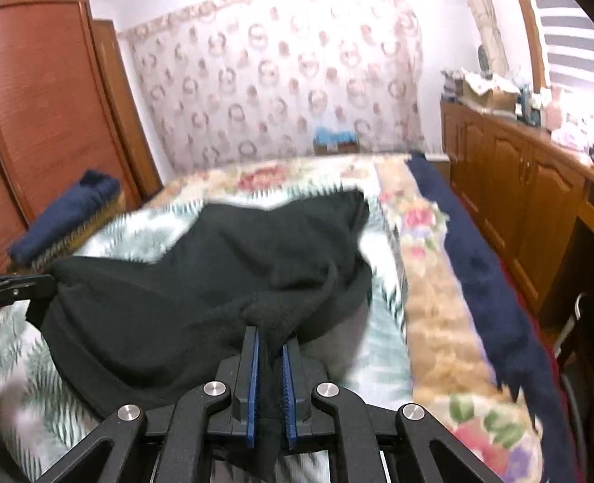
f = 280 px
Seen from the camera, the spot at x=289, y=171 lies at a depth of 1367 millimetres.
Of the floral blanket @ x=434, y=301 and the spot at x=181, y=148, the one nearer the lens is the floral blanket @ x=434, y=301.
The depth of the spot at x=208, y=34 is 1635 millimetres.
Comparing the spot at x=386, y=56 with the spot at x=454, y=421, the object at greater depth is the spot at x=386, y=56.
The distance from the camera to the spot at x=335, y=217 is 269 millimetres.
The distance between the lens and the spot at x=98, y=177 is 496 millimetres.
